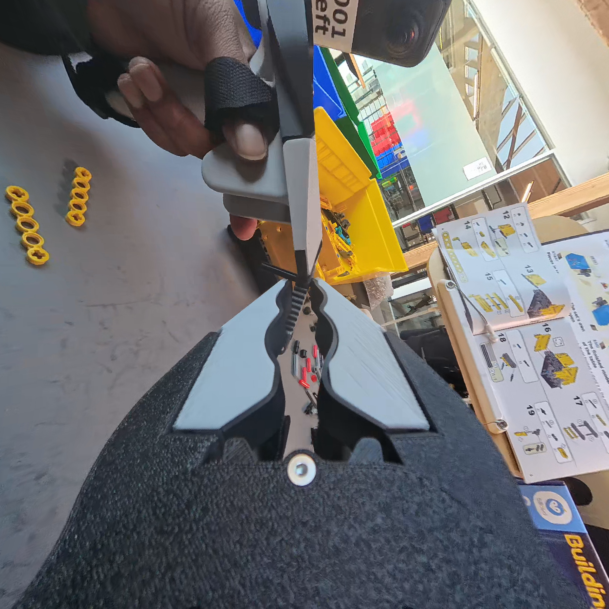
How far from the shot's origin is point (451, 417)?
6.6cm

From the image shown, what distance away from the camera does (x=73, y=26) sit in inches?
5.05

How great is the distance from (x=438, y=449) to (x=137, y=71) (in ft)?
0.62

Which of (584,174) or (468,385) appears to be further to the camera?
(584,174)

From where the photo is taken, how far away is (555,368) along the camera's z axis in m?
0.34

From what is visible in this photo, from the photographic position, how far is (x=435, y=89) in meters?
3.99

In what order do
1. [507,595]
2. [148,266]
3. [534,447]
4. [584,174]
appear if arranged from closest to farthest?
[507,595] → [148,266] → [534,447] → [584,174]

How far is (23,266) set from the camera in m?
0.12

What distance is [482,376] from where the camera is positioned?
1.104 ft

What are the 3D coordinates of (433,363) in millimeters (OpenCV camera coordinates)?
(1156, 526, 2296)

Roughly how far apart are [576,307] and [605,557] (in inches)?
67.43

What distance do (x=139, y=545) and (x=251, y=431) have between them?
0.096 ft

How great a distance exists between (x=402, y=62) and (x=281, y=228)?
0.14m

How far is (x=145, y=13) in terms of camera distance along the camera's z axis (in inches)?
4.77

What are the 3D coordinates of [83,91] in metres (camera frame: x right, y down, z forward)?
(-0.124, -0.120, 0.144)

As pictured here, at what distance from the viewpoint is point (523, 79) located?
3314mm

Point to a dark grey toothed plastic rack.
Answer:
[295, 308]

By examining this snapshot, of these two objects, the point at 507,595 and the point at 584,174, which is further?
the point at 584,174
